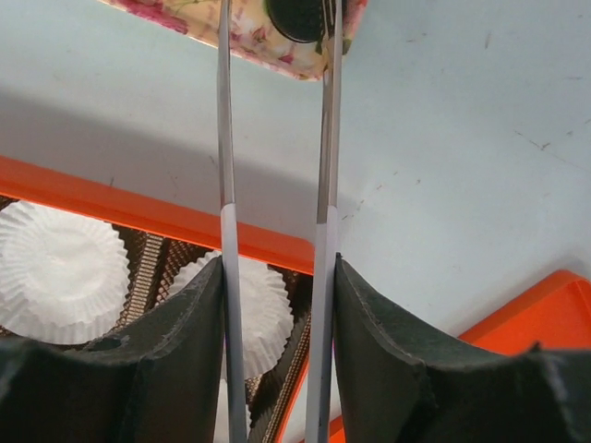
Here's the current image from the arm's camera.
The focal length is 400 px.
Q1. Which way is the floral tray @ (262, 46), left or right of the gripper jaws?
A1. Left

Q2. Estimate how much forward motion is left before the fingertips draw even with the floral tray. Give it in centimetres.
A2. Approximately 15.3cm

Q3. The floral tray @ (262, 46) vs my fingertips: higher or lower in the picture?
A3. Higher

